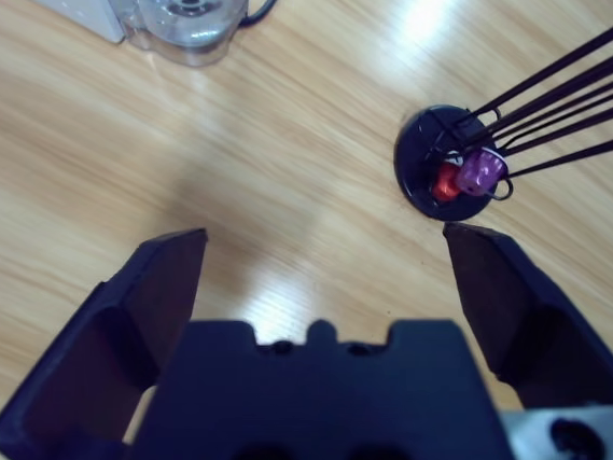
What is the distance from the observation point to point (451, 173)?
25.7cm

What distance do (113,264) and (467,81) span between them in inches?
14.03

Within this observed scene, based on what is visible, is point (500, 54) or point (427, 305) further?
point (500, 54)

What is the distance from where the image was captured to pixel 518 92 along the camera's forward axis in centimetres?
22.0

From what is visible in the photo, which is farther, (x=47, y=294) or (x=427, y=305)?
(x=427, y=305)

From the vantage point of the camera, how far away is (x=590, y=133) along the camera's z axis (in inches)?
13.92

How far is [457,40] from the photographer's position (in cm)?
32.1

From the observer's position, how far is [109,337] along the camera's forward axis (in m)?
0.07

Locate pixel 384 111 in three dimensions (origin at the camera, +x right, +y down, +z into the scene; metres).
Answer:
(0.071, -0.109, 0.296)

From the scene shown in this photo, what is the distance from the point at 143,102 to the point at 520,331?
276 mm

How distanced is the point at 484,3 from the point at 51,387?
0.45m

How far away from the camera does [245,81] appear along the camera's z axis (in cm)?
27.0

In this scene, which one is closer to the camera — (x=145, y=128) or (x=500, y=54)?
(x=145, y=128)

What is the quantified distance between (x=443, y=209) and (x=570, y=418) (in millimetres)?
268

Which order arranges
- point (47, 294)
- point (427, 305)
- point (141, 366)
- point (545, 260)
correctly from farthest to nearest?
point (545, 260), point (427, 305), point (47, 294), point (141, 366)

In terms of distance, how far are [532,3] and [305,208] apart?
1.155 ft

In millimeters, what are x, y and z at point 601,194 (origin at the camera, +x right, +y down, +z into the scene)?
(339, -41, 351)

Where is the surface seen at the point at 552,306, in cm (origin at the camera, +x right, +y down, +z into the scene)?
(5.4, 1.7, 6.7)

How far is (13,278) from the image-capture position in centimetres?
22.3

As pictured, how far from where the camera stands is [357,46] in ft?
0.97

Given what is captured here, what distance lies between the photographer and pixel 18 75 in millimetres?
234

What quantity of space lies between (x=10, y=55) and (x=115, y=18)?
8.4 cm

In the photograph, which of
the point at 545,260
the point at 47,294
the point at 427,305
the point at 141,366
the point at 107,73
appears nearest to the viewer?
the point at 141,366
